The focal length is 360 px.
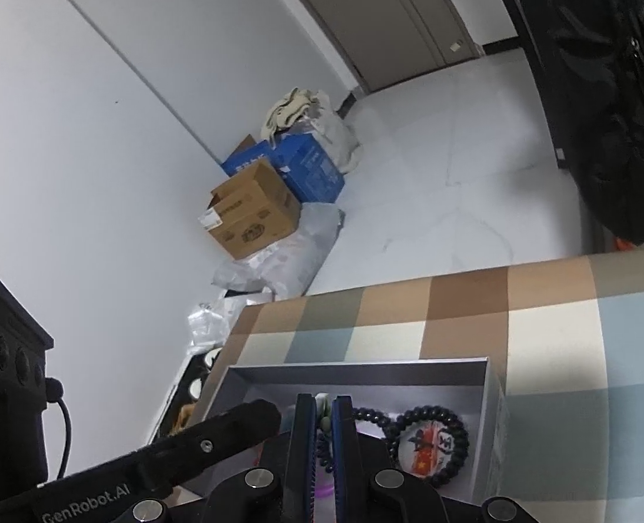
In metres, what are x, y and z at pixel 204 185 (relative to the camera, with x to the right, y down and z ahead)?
(-0.433, -0.293, 1.292)

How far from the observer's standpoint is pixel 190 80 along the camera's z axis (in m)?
1.292

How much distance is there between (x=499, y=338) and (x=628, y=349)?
3.47 inches

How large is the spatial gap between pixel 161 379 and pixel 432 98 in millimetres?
1790

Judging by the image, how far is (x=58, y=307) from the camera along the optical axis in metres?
0.808

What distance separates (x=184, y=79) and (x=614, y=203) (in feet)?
4.818

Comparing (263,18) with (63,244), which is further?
(263,18)

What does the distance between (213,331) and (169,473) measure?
1.046m

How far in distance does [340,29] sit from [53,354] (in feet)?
7.746

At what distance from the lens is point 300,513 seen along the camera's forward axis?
6.4cm

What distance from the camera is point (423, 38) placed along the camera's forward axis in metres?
1.940

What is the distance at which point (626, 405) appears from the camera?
0.428ft

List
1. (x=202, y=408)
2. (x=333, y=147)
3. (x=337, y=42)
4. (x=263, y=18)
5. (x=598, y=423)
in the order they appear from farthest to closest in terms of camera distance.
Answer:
(x=337, y=42), (x=263, y=18), (x=333, y=147), (x=202, y=408), (x=598, y=423)

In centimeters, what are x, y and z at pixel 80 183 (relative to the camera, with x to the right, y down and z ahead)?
(-72.2, -26.4, 90.7)

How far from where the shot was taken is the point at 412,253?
991 mm

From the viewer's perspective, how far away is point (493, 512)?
56 mm

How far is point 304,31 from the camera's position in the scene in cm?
205.9

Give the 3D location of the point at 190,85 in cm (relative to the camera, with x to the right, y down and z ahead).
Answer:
(-52.7, -73.4, 129.0)

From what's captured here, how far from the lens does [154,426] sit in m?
0.959

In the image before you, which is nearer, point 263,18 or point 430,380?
point 430,380

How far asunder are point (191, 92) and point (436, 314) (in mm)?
1406

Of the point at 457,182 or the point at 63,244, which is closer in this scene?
the point at 63,244

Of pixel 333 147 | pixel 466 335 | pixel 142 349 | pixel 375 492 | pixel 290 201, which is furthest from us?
pixel 333 147
